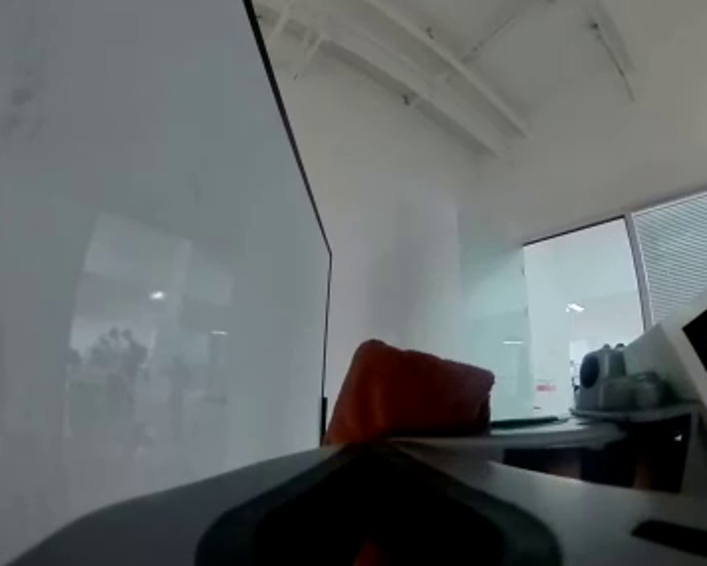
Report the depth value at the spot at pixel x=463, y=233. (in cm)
207.6
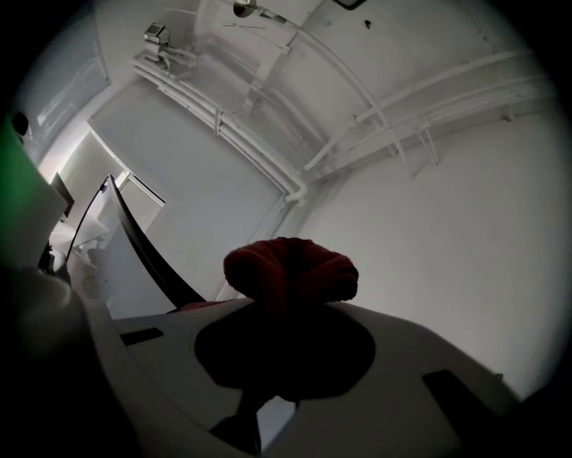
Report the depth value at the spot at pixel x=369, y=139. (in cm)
123.6
